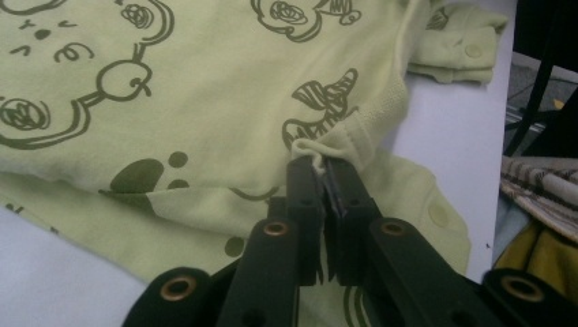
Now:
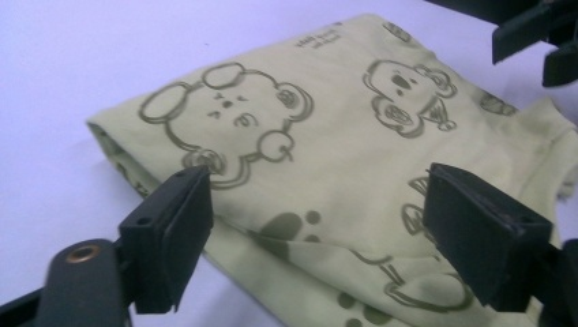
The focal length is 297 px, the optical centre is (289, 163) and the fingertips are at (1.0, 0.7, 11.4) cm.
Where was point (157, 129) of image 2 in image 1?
out of view
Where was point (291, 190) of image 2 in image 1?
[148, 131]
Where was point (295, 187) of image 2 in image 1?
[153, 127]
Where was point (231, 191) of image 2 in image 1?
[57, 147]
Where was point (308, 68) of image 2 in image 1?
out of view
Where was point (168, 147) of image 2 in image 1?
out of view
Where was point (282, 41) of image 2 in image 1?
out of view
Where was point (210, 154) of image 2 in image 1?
[20, 104]
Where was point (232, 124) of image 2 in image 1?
[52, 60]
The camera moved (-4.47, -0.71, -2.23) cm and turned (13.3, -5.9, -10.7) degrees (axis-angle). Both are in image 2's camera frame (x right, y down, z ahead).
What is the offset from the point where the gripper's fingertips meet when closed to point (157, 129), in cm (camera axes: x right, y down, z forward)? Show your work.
Match in image 1: out of view, so can't triangulate
Depth: about 14.3 cm
Right of the camera = (x - centre x) * depth / focal length = (157 - 289) * 14.3 / 297 = -6.4 cm
Down from the camera = (y - centre y) * depth / focal length = (129 - 163) * 14.3 / 297 = -1.6 cm
Offset = (right, down, depth) - fingertips = (-6.4, -1.6, 14.3) - (1.0, 0.7, 11.4) = (-7.4, -2.3, 2.9) cm
Is that point where the fingertips would close? no
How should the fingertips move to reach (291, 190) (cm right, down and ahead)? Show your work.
Match in image 1: (148, 131)
Lens distortion: small
Corrected for the turn = (148, 131) rotated by (-13.3, 5.9, 10.7) degrees = (186, 178)
Shift in x = 186 - 291 = -105 px
Pixels from centre = 186 - 289 = -103 px
Depth = (focal length * move right - pixels from centre * move ahead) / shift = (297 * (-4.47) - (-103) * (-2.23)) / (-105) = (-1327.59 - 229.69) / (-105) = -1557.28 / (-105) = 14.8 cm
Right of the camera = (x - centre x) * depth / focal length = (291 - 289) * 14.8 / 297 = 0.1 cm
Down from the camera = (y - centre y) * depth / focal length = (190 - 163) * 14.8 / 297 = 1.3 cm
Offset = (right, down, depth) - fingertips = (0.1, 1.3, 14.8) - (1.0, 0.7, 11.4) = (-0.9, 0.6, 3.4) cm
Is that point where the fingertips would close? no
